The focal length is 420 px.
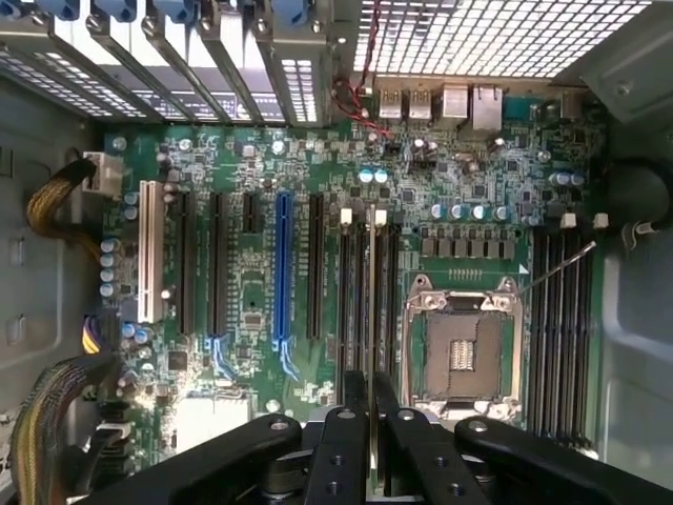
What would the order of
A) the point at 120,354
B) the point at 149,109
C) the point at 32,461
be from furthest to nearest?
the point at 120,354
the point at 149,109
the point at 32,461

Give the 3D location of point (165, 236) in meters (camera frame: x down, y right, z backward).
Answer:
(-0.013, -0.107, -0.260)

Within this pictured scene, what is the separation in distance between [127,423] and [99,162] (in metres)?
0.16

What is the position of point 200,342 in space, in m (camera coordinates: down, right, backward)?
(0.054, -0.086, -0.263)

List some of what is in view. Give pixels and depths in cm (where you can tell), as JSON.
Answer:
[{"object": "CPU socket", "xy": [463, 354], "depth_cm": 26.4}, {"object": "ram", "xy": [371, 305]}]

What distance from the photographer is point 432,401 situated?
0.863ft

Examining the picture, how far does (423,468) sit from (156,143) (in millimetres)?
249

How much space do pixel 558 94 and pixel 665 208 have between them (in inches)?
3.42

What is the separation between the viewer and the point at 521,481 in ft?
0.29

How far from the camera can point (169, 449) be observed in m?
0.27

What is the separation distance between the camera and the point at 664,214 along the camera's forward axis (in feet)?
0.73

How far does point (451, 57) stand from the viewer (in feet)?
0.66

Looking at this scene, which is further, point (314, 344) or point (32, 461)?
point (314, 344)

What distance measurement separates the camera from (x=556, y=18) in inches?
6.52

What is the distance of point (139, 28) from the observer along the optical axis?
0.15 metres

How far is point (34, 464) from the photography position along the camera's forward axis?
182 millimetres

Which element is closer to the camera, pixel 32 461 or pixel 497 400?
pixel 32 461

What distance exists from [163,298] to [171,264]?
23 millimetres
